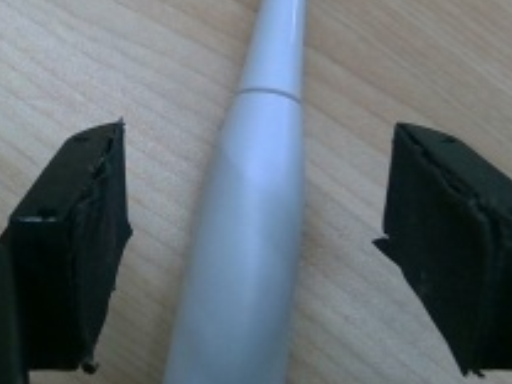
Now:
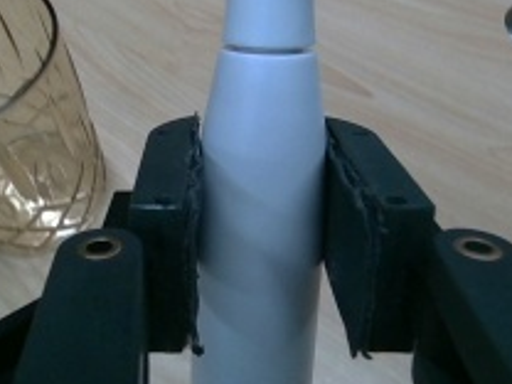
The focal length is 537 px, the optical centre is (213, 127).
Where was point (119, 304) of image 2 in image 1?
on the gripper
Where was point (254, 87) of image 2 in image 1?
moved
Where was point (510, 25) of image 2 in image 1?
out of view
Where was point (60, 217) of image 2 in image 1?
out of view
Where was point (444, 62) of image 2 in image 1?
out of view
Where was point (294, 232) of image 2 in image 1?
moved
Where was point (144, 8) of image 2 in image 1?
out of view
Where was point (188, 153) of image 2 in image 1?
on the gripper
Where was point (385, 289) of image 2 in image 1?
on the gripper
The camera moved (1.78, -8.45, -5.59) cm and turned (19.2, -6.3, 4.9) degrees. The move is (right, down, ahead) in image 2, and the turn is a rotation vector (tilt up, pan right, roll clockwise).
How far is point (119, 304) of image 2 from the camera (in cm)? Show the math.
In image 1: it moves with the camera, so can't triangulate
Depth ~ 5.9 cm
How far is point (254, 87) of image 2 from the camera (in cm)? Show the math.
In image 1: it moved, so can't triangulate
Depth ~ 8.4 cm
